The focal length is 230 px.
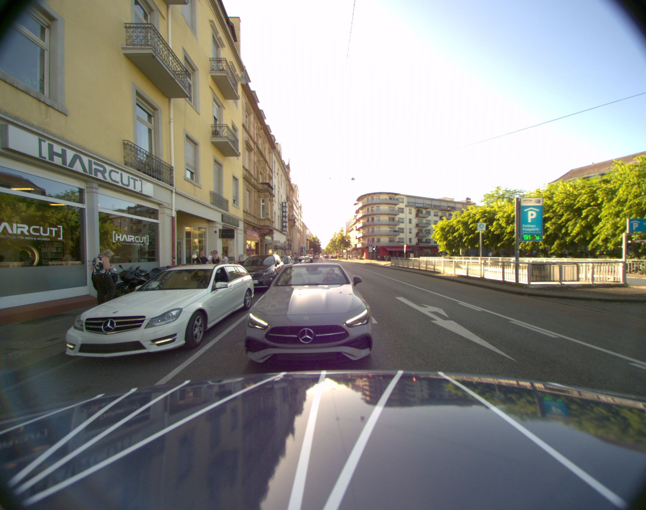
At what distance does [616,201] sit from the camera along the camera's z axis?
1414 cm

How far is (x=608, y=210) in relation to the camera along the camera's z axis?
14.9 m

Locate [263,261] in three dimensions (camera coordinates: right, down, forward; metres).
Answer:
(-3.04, 0.19, 11.30)

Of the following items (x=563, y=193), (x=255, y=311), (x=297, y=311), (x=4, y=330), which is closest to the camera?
(x=297, y=311)

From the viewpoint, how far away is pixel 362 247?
69683 millimetres

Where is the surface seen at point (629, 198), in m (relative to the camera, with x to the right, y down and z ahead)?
(17.07, -3.29, 12.67)

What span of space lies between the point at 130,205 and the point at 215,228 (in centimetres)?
612

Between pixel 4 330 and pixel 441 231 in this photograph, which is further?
pixel 441 231

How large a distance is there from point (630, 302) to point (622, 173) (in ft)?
47.1

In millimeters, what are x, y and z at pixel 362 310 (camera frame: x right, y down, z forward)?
(602, 834, 3565)

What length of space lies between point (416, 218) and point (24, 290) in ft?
231

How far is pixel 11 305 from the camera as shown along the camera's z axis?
16.6 feet

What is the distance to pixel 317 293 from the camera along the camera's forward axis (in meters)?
4.11

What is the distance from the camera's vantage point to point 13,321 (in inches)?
192

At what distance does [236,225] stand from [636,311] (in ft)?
63.8

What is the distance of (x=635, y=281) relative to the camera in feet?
38.9

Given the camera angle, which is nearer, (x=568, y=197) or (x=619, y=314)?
(x=619, y=314)

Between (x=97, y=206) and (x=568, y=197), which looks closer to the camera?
(x=97, y=206)

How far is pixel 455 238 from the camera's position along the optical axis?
101 feet

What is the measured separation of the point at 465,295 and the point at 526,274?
3.12 metres

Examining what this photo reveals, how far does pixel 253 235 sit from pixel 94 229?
594 inches

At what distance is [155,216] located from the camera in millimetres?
9524

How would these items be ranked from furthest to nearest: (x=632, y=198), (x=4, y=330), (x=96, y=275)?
1. (x=632, y=198)
2. (x=96, y=275)
3. (x=4, y=330)
